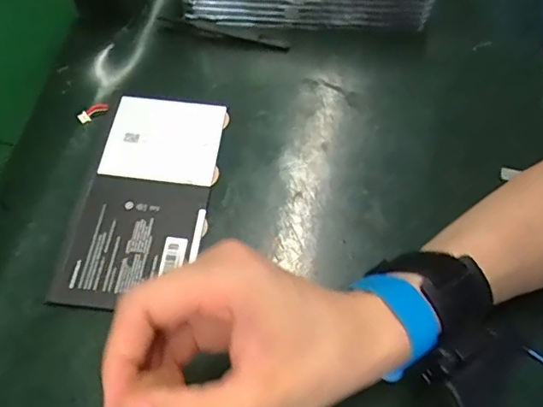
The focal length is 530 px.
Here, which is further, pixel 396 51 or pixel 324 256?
pixel 396 51

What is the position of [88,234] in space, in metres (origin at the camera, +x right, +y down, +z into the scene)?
(-0.124, 0.021, 0.363)

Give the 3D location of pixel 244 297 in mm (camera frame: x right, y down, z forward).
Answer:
(-12, 40, 229)

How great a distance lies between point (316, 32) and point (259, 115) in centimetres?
10.4

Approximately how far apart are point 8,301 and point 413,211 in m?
0.274

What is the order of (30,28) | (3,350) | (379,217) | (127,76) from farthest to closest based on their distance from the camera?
(30,28) → (127,76) → (379,217) → (3,350)

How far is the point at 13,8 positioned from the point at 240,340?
0.427 m

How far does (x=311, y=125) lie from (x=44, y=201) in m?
0.202

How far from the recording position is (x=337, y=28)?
45.8 cm

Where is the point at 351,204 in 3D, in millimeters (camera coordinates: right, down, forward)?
(57, 1, 381)

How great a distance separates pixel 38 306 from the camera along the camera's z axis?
341mm

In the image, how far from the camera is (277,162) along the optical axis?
1.287ft

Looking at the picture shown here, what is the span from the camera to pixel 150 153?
15.59 inches

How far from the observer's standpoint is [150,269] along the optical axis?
1.157 feet

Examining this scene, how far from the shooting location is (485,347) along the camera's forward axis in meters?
0.302

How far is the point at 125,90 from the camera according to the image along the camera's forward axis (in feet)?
1.386

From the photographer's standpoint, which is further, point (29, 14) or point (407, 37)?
point (29, 14)

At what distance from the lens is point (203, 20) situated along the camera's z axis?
45.1 centimetres

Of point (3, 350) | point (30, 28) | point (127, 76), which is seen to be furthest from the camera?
point (30, 28)

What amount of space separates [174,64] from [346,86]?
14.2 centimetres

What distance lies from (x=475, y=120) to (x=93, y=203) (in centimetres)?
29.6

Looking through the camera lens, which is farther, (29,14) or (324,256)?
(29,14)

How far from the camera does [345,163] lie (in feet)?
1.309
